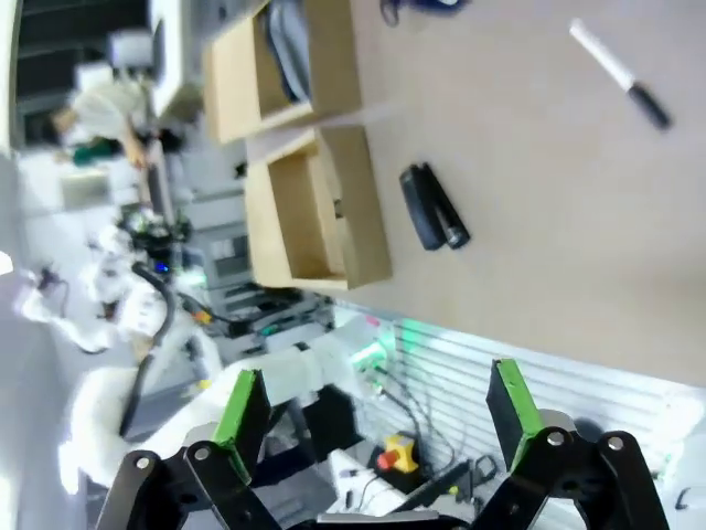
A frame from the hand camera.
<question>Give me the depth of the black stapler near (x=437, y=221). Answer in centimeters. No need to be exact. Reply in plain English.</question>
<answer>The black stapler near (x=437, y=221) appears at a camera distance of 48 centimeters.</answer>
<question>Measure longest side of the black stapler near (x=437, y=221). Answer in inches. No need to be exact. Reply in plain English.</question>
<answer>The object referred to as the black stapler near (x=437, y=221) is roughly 4 inches long.</answer>
